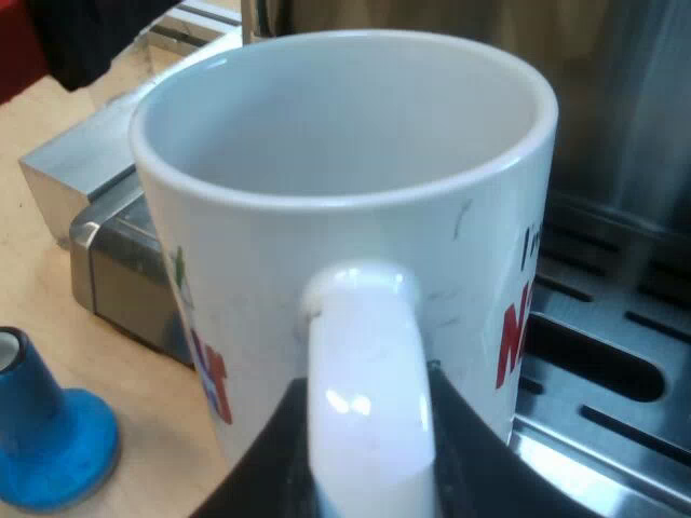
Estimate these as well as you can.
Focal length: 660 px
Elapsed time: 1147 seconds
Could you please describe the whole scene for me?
A mug with printed lettering is seen up close, with its handle pointing towards the camera and dark gripper fingers around the handle. To the right and behind it are shiny metal surfaces, including a slotted metal grate. On the left, a small flared object stands on a light brown surface near some metal parts.
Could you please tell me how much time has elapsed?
The elapsed time is 1147 seconds.
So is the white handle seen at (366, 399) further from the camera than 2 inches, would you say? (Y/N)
Y
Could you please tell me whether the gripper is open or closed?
Closed around the mug's handle.
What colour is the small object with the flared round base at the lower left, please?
Blue.
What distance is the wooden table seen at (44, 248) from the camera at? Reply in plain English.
The wooden table seen at (44, 248) sits 14.0 inches from the camera.
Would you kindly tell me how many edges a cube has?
Twelve edges.
